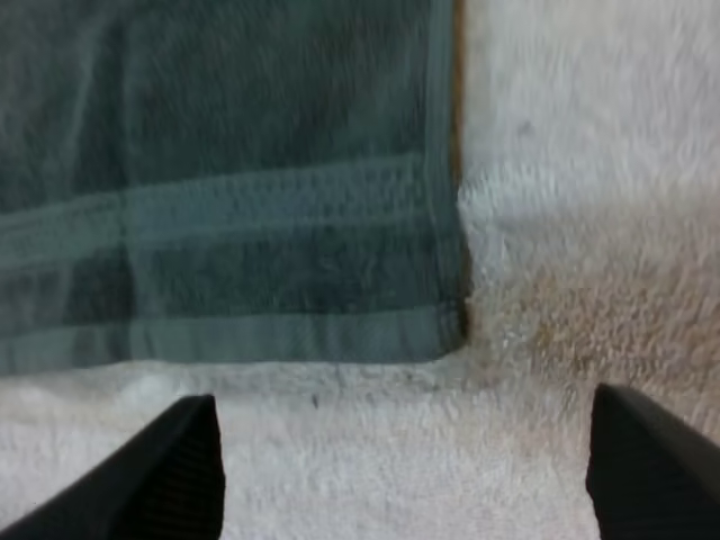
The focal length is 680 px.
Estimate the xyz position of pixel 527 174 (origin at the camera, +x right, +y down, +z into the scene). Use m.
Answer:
(0.054, -0.036, 0.234)

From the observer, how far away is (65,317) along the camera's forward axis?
0.311 meters

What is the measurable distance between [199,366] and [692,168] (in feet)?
0.658

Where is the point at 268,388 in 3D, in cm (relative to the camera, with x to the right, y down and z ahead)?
(-4.1, 4.4, 27.9)

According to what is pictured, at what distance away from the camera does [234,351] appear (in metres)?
0.275

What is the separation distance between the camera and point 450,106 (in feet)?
0.800

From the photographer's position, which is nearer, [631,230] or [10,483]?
[631,230]

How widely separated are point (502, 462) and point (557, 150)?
0.109 metres

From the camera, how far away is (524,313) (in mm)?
235

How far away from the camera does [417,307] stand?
246 millimetres

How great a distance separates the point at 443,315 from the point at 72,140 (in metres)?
0.190

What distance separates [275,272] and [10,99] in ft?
0.568

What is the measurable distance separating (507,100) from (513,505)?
0.140 meters

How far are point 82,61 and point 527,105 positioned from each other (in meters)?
0.201

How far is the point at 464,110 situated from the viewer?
0.797 feet

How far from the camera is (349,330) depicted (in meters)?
0.256

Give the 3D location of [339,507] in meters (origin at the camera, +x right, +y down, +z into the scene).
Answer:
(-0.011, 0.088, 0.265)

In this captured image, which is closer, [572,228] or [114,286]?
[572,228]

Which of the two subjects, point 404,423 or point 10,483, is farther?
point 10,483

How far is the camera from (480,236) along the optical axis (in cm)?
24.0

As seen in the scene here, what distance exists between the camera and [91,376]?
1.043 ft
